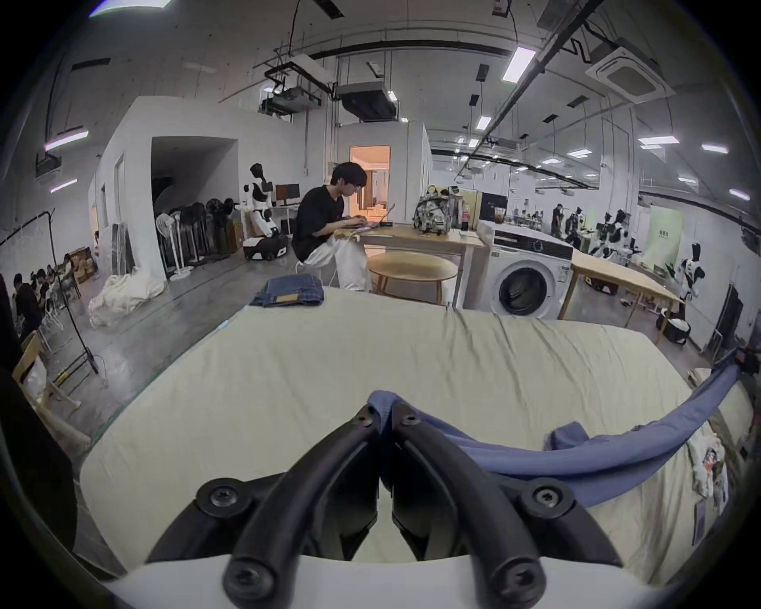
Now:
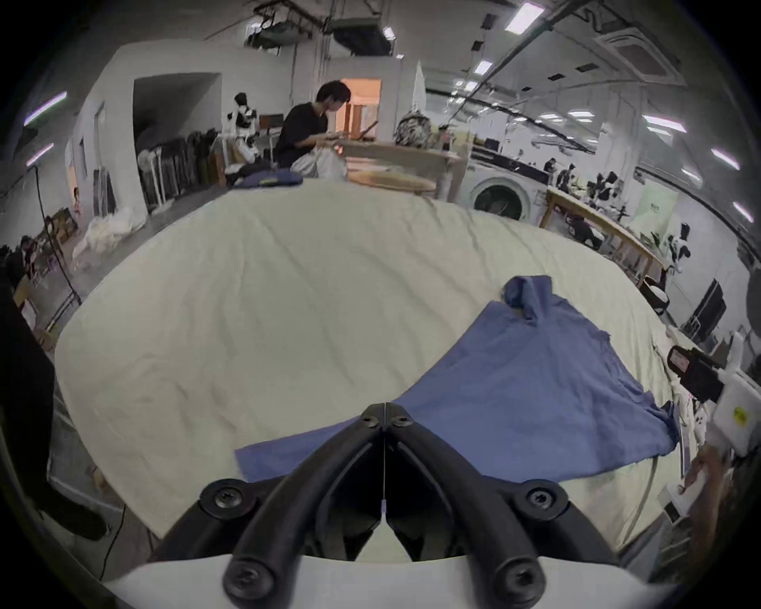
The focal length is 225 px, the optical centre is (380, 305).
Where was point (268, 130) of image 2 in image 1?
[285, 201]
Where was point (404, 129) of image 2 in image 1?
[422, 213]
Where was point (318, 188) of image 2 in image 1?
[341, 307]
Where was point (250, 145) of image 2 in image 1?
[267, 219]
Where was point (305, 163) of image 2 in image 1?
[323, 253]
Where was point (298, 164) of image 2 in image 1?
[316, 254]
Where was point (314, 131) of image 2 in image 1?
[330, 217]
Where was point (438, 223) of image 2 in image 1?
[475, 360]
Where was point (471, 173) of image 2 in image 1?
[494, 259]
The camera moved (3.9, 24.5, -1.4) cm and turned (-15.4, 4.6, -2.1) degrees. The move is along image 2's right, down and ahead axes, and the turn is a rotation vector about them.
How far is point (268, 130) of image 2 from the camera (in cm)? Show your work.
Same point in image 1: (285, 201)
Lens distortion: too large to triangulate
Depth ~ 361.6 cm
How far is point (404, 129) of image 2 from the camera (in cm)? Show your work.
Same point in image 1: (422, 213)
Lens distortion: too large to triangulate
Depth ~ 127.6 cm
